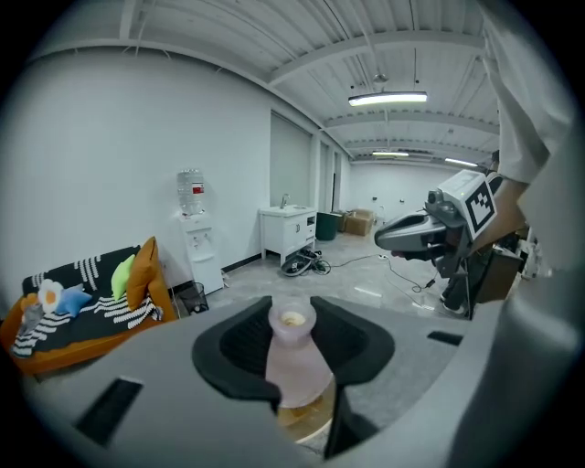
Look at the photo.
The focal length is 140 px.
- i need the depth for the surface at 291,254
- 219 cm
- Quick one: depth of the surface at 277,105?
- 197 cm
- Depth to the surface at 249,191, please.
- 190 cm
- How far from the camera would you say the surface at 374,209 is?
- 559 cm
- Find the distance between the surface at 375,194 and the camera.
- 544 cm
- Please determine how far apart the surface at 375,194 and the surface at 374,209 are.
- 69 cm
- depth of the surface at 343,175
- 502 cm
